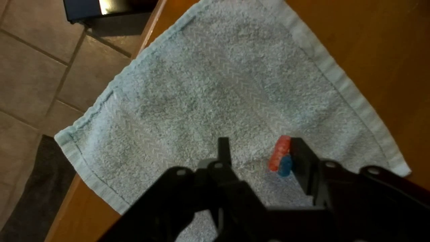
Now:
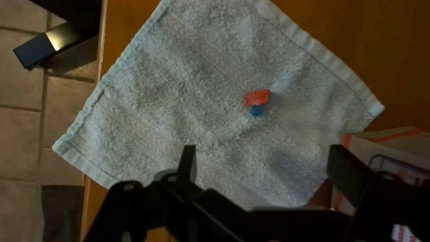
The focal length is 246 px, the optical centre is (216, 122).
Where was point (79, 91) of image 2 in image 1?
[109, 59]
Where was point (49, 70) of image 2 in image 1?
[89, 29]
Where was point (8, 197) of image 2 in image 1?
[9, 133]
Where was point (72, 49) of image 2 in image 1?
[118, 18]
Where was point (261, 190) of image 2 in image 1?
hidden
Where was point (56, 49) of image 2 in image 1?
[103, 12]
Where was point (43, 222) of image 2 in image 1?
[31, 168]
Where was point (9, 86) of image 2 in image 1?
[47, 31]
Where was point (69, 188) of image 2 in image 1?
hidden
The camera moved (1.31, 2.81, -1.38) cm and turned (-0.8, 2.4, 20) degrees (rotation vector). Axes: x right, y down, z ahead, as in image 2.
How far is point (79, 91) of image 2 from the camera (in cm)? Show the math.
Match in image 1: (109, 59)
Lens distortion: small
With the camera's turn undone = (109, 59) rotated by (0.8, -2.4, -20) degrees = (80, 97)
Disparity in y = 97 − 91 = 6 px, too small to triangulate
Estimated depth ≈ 108.2 cm
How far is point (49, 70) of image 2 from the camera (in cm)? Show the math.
Match in image 1: (89, 29)
Lens distortion: small
With the camera's turn undone = (89, 29) rotated by (0.8, -2.4, -20) degrees = (50, 75)
Disparity in y = 75 − 70 = 5 px, too small to triangulate
Estimated depth ≈ 105.0 cm
